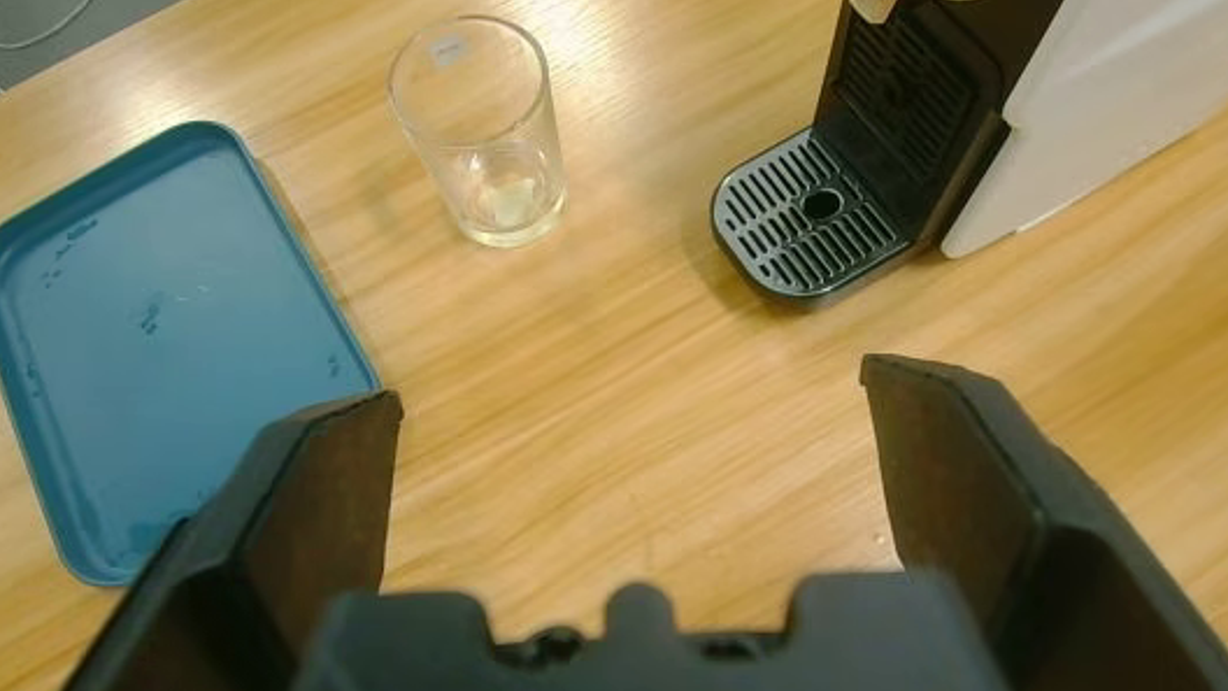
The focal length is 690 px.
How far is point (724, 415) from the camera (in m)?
0.338
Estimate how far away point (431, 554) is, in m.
0.328
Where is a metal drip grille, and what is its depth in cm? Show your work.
Pixel: (801, 226)
Edges: (746, 162), (849, 283)
Size in pixels = sqrt((849 - 746)**2 + (283 - 162)**2) = 159 px
Physical size ~ 8.2 cm
Distance from the camera = focal length * physical size / size in pixels = 690 * 8.2 / 159 = 35.6 cm
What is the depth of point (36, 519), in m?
0.345
